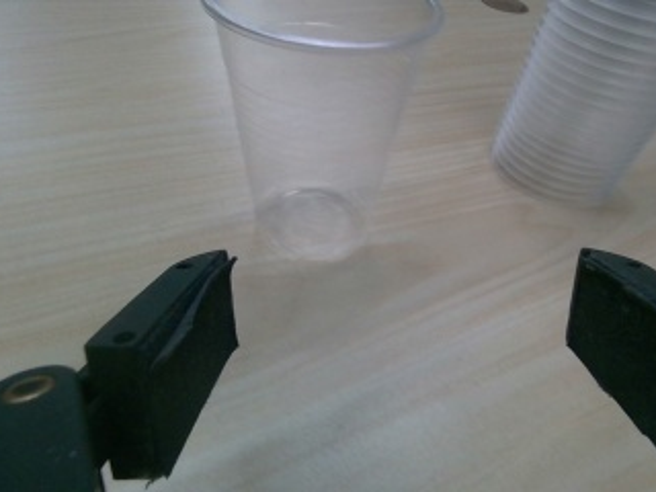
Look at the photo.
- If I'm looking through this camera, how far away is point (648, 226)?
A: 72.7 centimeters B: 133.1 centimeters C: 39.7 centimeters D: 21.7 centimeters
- D
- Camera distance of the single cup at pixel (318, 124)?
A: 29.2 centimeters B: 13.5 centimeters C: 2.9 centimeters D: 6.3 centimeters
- B
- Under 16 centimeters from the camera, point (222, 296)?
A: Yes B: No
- A
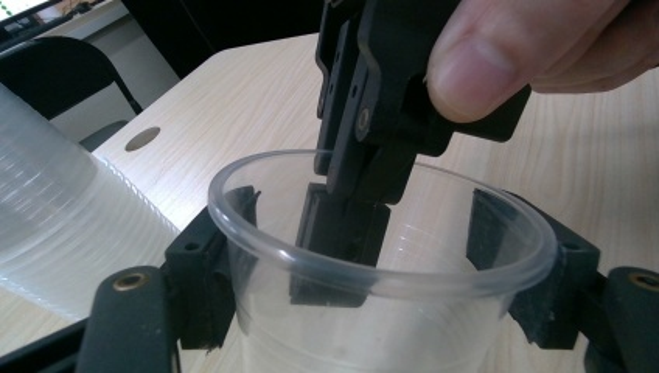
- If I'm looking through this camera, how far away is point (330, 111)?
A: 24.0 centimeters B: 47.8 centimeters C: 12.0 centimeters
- C
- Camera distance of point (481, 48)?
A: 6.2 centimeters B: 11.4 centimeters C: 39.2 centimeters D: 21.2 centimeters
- A
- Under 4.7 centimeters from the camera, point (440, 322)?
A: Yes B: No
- B
